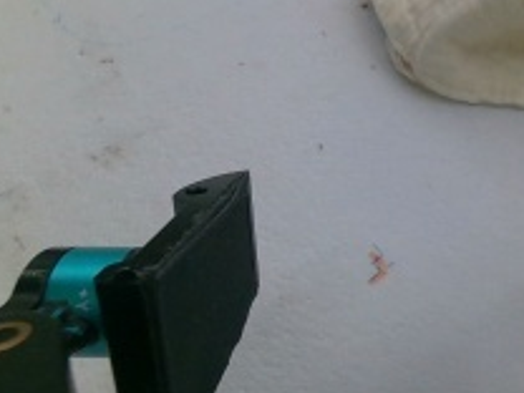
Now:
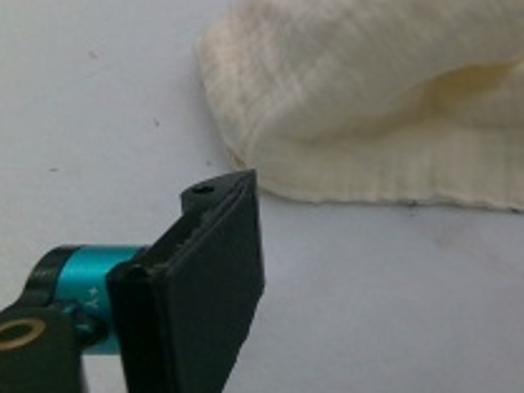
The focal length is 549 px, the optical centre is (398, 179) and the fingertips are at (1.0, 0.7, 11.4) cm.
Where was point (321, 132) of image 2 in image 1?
[481, 41]
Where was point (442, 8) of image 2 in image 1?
out of view
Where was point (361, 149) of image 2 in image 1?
[511, 62]
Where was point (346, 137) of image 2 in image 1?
[499, 49]
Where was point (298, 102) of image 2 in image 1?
[471, 6]
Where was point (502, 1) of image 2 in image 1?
out of view
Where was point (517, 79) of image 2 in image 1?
out of view
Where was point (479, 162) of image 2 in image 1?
out of view
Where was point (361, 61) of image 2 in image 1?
out of view
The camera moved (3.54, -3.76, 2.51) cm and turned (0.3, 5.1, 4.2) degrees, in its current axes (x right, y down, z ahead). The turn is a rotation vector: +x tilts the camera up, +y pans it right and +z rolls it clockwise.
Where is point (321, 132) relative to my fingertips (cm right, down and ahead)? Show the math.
In image 1: (481, 41)
Lens distortion: small
Corrected for the turn = (481, 41) rotated by (-0.3, -5.1, -4.2) degrees = (421, 41)
Shift in x = 421 - 321 = 100 px
Pixels from centre = 421 - 398 = 23 px
Depth = (focal length * move right - pixels from centre * move ahead) / shift = (549 * 3.54 - 23 * 2.51) / 100 = (1943.46 - 57.73) / 100 = 1885.73 / 100 = 18.9 cm
Right of the camera = (x - centre x) * depth / focal length = (321 - 398) * 18.9 / 549 = -2.7 cm
Down from the camera = (y - centre y) * depth / focal length = (132 - 179) * 18.9 / 549 = -1.6 cm
Offset = (right, down, depth) - fingertips = (-2.7, -1.6, 18.9) - (1.0, 0.7, 11.4) = (-3.7, -2.3, 7.5) cm
If I closed now, would that point be between the fingertips? no
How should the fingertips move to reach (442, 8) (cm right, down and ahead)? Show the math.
In image 1: out of view, so can't triangulate
Depth by eye ~ 16.4 cm
Right of the camera = (x - centre x) * depth / focal length = (442 - 398) * 16.4 / 549 = 1.3 cm
Down from the camera = (y - centre y) * depth / focal length = (8 - 179) * 16.4 / 549 = -5.1 cm
Offset = (right, down, depth) - fingertips = (1.3, -5.1, 16.4) - (1.0, 0.7, 11.4) = (0.3, -5.8, 5.0) cm
If I closed now, would that point be between the fingertips? no
